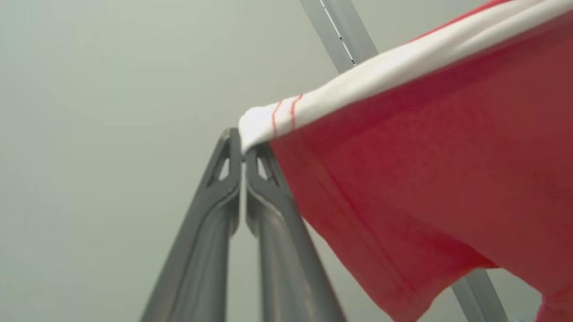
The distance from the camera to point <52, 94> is 43.4 cm.
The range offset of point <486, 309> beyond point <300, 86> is 9.1 cm.
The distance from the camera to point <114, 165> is 46.4 cm.
